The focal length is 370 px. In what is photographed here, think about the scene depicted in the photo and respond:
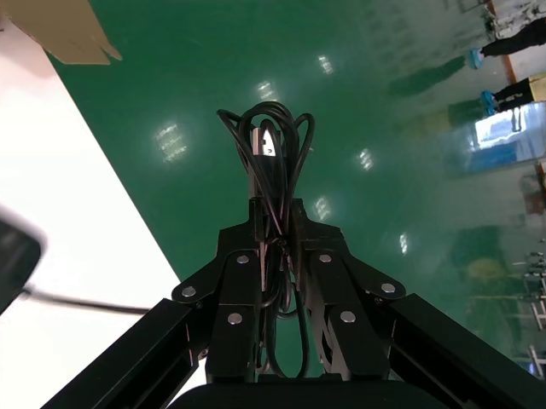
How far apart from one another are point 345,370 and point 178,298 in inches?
1.80

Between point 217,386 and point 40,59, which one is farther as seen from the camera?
point 40,59

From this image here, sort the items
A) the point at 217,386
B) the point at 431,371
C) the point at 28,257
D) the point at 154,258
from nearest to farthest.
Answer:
the point at 217,386 → the point at 431,371 → the point at 28,257 → the point at 154,258

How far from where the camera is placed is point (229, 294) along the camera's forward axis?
9.6 cm

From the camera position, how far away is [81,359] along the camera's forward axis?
363mm

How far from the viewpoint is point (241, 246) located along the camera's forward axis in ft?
0.41

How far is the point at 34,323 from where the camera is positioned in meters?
0.34

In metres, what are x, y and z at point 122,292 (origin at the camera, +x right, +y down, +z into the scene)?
(-0.169, 0.099, 0.407)

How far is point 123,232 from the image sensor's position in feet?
1.37

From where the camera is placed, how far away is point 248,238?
13.0cm

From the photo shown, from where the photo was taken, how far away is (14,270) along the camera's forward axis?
1.078 feet

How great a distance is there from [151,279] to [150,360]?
383mm

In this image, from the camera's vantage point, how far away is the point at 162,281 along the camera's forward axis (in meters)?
0.45

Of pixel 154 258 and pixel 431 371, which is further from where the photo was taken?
pixel 154 258

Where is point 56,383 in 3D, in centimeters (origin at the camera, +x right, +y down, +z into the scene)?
(-20.8, 17.2, 34.3)

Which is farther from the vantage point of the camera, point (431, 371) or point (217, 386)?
point (431, 371)

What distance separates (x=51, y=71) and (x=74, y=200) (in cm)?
14.1

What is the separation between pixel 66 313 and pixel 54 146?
172 mm

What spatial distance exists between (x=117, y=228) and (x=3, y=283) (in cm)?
12.3

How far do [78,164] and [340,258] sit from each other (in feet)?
1.20

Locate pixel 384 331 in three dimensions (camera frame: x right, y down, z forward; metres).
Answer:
(0.029, 0.034, 0.099)

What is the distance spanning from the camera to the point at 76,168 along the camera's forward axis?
0.39 m

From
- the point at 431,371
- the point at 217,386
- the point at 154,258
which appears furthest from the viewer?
the point at 154,258
